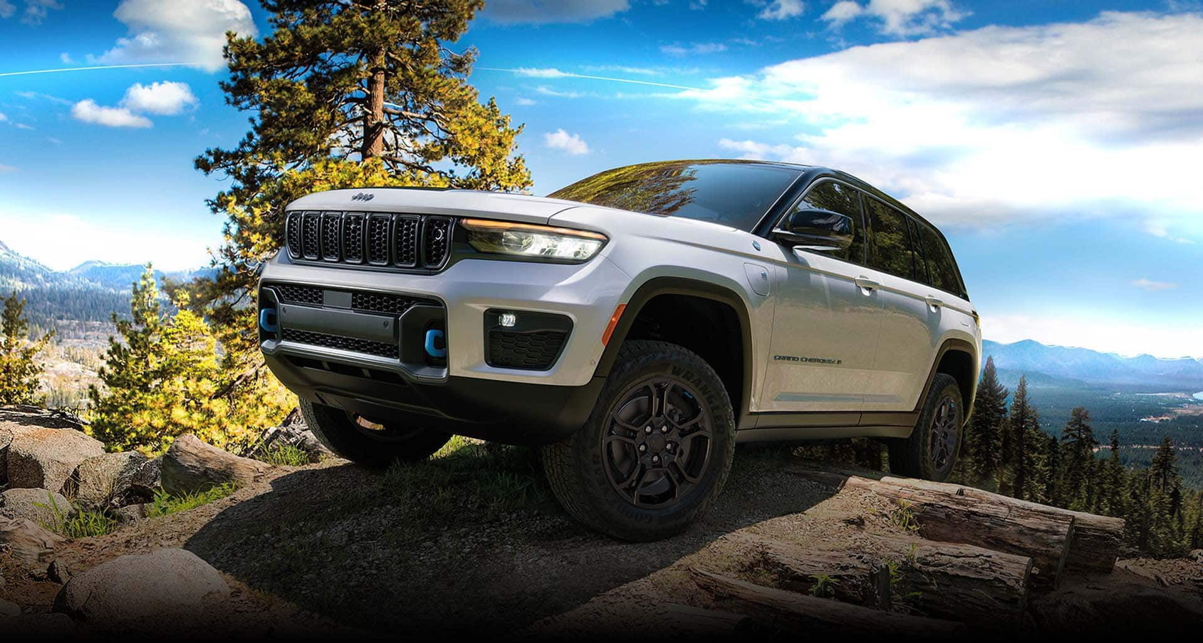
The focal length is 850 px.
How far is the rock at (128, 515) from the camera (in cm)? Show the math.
Edge pixels: (112, 514), (148, 506)
Physical size ≈ 24.3 cm
Size in the image = √((148 − 112)² + (514 − 506)²) = 37 px
Distance from the camera = focal length × physical size ÷ size in the image = 850 × 24.3 ÷ 37 = 558.2 cm
